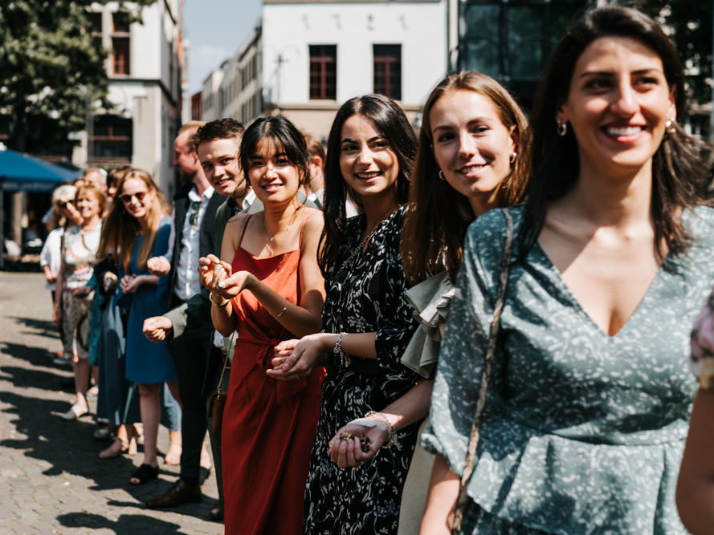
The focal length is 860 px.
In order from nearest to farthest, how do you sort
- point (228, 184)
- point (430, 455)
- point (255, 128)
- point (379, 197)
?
1. point (430, 455)
2. point (379, 197)
3. point (255, 128)
4. point (228, 184)

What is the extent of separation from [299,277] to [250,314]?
26cm

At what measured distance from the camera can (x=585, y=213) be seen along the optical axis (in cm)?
172

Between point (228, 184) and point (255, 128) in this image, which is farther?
point (228, 184)

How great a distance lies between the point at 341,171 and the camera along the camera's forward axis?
10.6 feet

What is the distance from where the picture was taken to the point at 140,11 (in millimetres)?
30020

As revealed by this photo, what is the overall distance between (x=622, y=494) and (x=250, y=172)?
2586 millimetres

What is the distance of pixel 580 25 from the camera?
1.71 m

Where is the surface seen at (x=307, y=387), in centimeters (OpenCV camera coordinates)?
(-21, 50, 359)

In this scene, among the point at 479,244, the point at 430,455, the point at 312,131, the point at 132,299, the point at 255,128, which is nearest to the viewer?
the point at 479,244

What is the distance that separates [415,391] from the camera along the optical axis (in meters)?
2.40

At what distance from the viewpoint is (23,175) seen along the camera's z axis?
21.9 m

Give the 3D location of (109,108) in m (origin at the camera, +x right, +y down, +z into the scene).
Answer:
(-8.83, -5.68, 30.58)

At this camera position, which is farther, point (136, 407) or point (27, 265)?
point (27, 265)

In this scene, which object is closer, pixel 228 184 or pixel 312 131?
pixel 228 184

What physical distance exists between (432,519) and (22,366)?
1012 centimetres

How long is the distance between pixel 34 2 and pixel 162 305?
79.9ft

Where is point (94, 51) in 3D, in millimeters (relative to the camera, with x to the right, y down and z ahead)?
(-8790, -7231, 28657)

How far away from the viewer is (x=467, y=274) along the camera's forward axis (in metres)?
1.74

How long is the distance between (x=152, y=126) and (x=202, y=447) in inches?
1427

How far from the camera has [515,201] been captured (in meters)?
2.28

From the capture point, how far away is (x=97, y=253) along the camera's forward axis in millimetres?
7005

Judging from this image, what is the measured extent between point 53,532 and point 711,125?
20543mm
